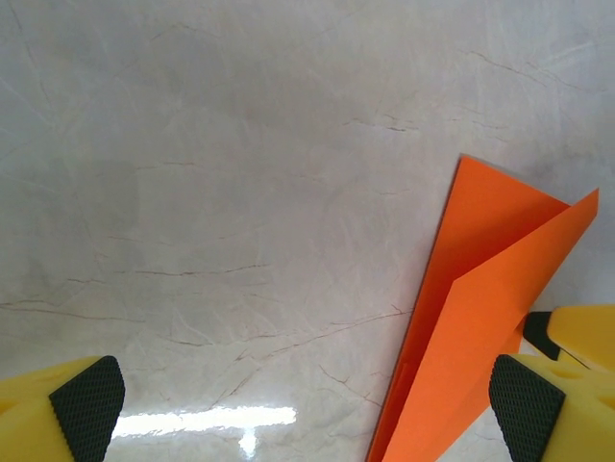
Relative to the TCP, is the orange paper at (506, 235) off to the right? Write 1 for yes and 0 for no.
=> 1
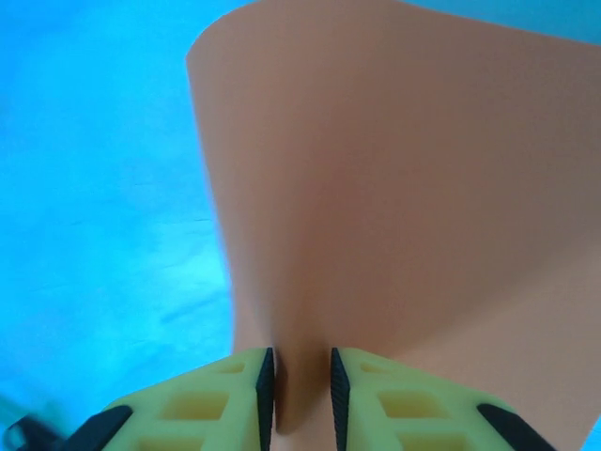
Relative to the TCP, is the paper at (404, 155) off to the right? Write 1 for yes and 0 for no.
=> 1
